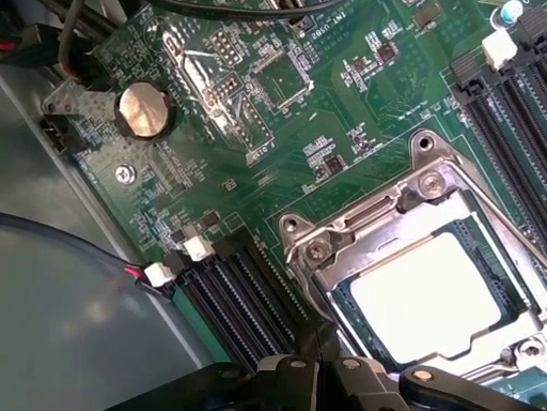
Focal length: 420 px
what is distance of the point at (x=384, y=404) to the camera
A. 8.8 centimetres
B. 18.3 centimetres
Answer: A
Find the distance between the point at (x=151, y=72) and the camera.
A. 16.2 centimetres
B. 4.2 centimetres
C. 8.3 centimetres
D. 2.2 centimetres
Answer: A
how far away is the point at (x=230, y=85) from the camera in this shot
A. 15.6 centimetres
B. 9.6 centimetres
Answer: A
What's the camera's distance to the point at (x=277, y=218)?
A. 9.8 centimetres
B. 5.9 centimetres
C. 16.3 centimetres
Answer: C
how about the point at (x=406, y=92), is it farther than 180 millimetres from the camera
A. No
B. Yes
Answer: A
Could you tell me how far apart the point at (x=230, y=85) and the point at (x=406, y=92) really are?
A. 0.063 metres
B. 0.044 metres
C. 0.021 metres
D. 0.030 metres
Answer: A
